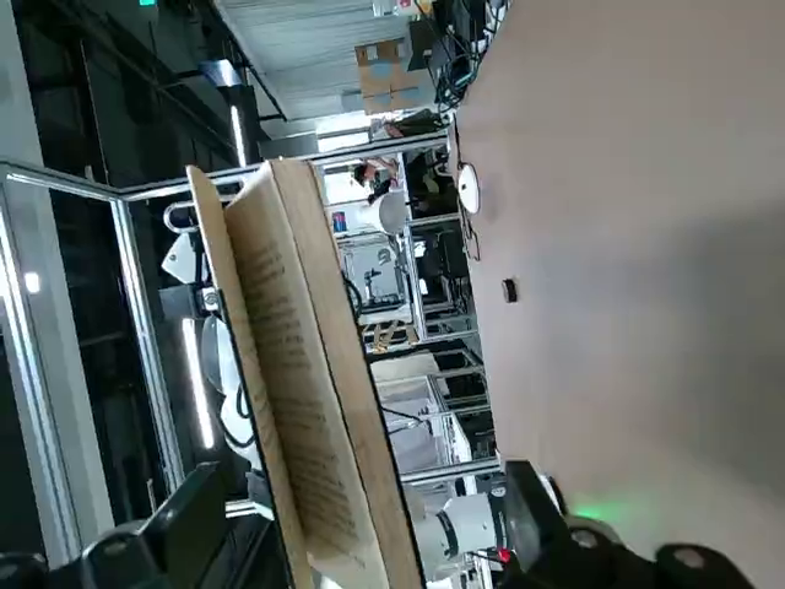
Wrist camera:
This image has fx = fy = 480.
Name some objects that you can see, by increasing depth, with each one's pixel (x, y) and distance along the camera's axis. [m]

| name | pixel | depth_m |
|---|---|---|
| white bucket | [388, 214] | 1.236 |
| white round disc | [467, 183] | 1.321 |

